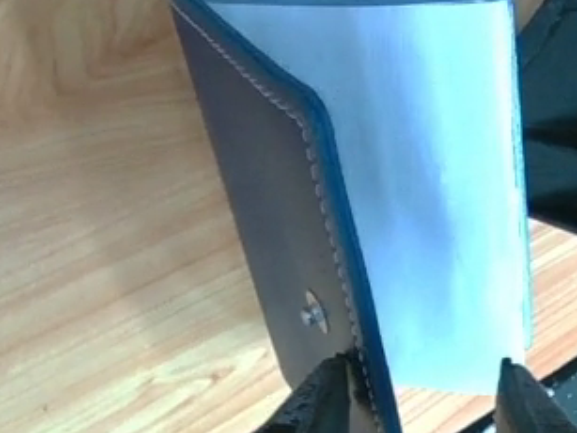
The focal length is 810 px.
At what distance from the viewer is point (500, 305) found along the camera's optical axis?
14.9cm

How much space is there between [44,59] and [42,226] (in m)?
0.037

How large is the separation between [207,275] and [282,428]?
10.7 cm

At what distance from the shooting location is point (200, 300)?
0.214 metres

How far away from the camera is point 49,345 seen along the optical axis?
20.4 cm

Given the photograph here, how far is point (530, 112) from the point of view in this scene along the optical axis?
6.55 inches

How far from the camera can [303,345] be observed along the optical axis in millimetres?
174

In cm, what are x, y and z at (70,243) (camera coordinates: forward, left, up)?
(19.5, 4.8, -0.7)

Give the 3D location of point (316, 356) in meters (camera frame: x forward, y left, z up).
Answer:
(0.168, -0.006, -0.029)

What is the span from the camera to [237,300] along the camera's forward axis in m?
0.219

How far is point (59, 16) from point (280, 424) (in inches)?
3.99

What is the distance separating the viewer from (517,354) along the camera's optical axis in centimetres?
15.5

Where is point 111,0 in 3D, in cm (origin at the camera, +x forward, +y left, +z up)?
(17.5, 3.4, 4.3)

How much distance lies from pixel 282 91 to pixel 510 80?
0.038 metres

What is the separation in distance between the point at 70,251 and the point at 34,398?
4.1 cm

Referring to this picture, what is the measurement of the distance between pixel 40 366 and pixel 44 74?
0.071 metres

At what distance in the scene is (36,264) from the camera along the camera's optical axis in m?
0.194

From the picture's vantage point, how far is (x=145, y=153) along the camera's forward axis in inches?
7.54
